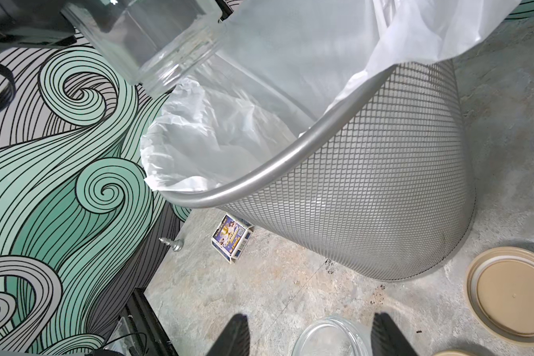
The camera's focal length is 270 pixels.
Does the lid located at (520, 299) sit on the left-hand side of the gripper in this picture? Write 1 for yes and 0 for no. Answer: 0
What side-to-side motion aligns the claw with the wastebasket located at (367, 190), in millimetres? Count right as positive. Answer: 37
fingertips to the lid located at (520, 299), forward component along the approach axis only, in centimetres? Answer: 12.2
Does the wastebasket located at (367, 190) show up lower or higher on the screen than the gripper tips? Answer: higher
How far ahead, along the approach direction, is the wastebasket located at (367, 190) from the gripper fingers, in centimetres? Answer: 8.6
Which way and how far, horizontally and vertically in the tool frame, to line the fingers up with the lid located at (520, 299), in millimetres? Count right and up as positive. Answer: (206, -129)
